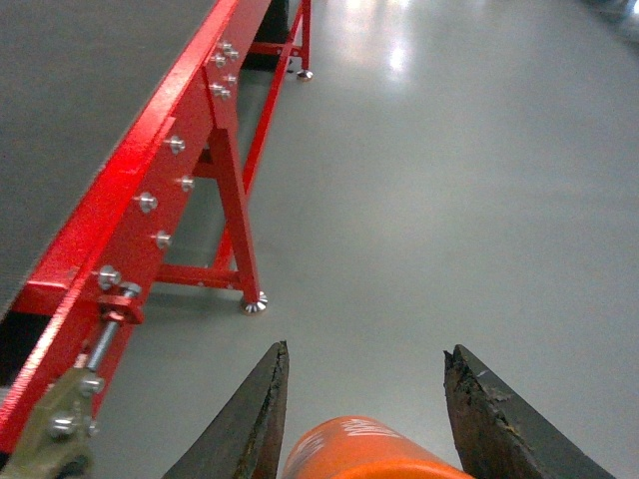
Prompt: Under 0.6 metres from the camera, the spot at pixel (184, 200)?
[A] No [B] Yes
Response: [B] Yes

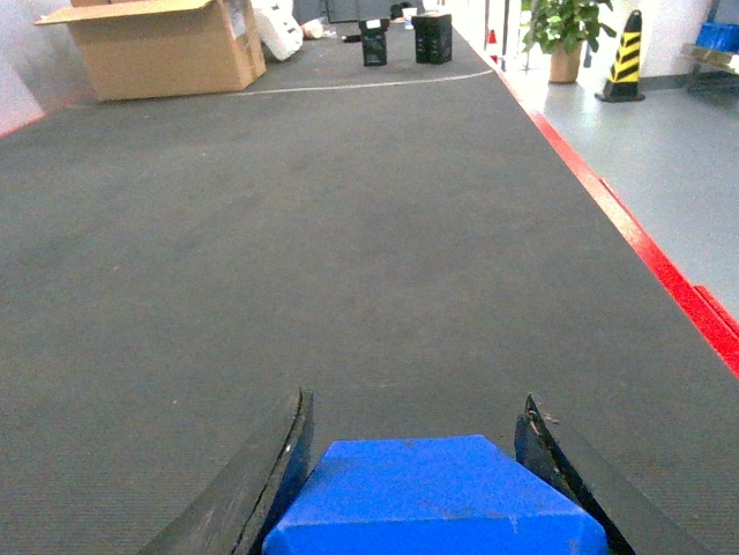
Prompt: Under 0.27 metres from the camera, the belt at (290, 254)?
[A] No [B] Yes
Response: [A] No

